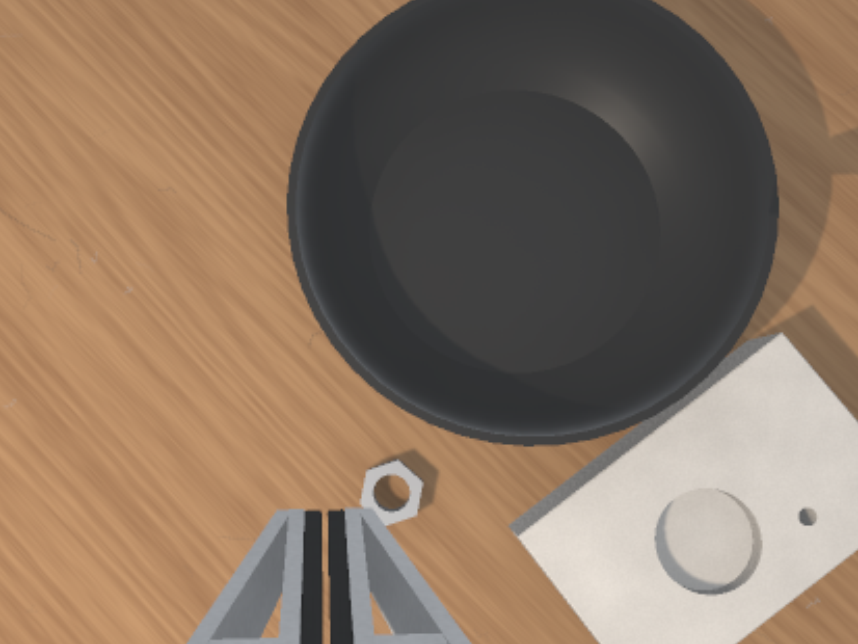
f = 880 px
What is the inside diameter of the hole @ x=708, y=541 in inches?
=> 1.3 in
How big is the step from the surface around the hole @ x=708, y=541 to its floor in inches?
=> 0.3 in
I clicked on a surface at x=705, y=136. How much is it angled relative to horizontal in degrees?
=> 62 degrees
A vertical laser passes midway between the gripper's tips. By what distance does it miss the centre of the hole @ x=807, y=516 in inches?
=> 5.1 in
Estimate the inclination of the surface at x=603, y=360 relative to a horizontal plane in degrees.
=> 39 degrees
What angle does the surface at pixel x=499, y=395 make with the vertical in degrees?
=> 45 degrees
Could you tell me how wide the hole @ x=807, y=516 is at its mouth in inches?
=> 0.2 in
